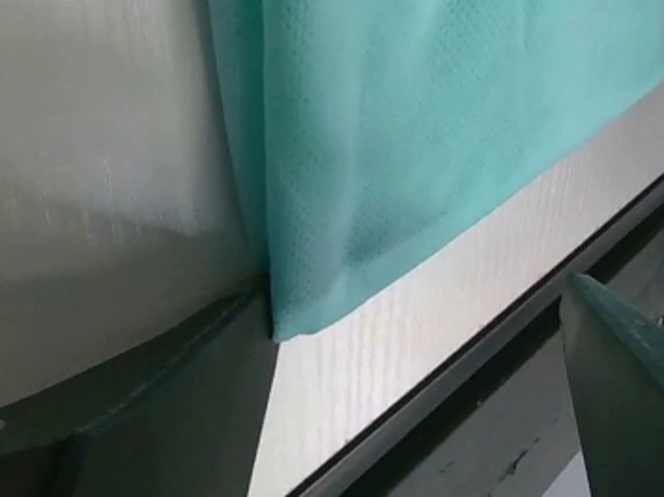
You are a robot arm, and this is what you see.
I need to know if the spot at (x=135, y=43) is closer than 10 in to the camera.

yes

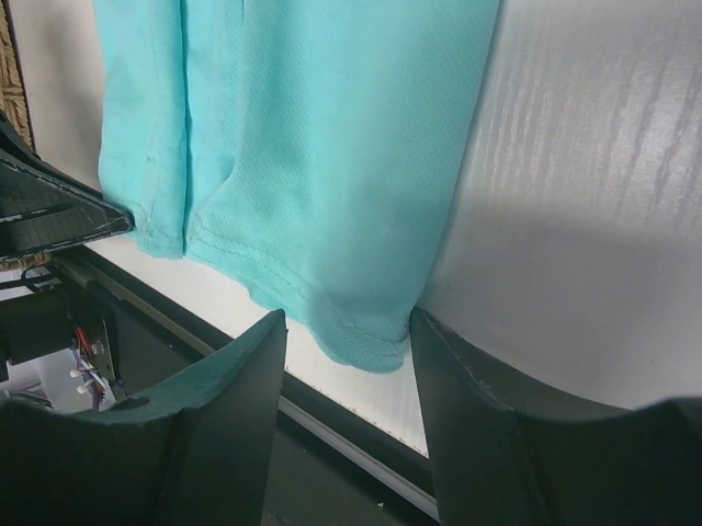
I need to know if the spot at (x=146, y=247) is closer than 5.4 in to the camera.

no

